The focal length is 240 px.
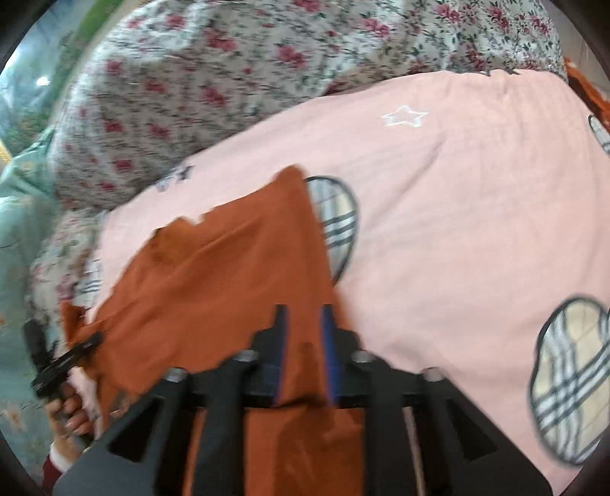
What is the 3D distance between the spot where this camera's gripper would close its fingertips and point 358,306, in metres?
0.053

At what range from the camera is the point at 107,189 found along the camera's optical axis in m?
0.438

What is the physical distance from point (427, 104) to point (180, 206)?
0.381 metres

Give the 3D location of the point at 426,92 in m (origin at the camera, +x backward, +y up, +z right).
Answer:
(-0.224, 0.210, 0.161)

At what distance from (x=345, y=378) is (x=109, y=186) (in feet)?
2.147

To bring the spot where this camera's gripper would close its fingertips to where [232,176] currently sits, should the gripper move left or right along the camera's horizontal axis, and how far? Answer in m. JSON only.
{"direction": "left", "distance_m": 0.100}

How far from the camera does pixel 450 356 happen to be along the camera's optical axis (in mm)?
115

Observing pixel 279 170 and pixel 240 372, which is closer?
pixel 240 372

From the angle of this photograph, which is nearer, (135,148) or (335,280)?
(335,280)

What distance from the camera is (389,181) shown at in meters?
0.197

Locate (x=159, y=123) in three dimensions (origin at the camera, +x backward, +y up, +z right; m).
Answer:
(-0.322, 0.235, -0.262)

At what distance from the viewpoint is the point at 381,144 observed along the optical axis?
0.219 metres

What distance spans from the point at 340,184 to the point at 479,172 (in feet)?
0.449

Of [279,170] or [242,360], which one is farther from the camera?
[279,170]

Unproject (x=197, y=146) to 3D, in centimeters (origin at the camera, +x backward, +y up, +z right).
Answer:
(-37.7, 20.0, -19.8)

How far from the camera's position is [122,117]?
289 millimetres

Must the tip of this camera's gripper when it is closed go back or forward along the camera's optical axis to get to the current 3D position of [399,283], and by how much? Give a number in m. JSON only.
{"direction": "forward", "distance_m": 0.028}

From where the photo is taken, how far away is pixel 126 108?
10.86 inches

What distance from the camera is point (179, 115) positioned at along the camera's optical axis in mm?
317

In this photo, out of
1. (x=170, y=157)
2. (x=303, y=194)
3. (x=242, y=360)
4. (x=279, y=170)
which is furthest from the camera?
(x=170, y=157)

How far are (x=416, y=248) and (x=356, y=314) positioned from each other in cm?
6.7

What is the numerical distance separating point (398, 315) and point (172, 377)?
13.8 centimetres

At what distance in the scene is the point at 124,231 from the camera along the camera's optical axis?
0.407 metres

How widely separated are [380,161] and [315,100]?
18.0 cm

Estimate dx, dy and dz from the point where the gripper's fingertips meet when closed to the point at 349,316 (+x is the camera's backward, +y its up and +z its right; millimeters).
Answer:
(-36, -10, 33)

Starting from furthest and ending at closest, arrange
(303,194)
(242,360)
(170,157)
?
(170,157)
(303,194)
(242,360)

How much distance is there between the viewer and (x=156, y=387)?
6.1cm
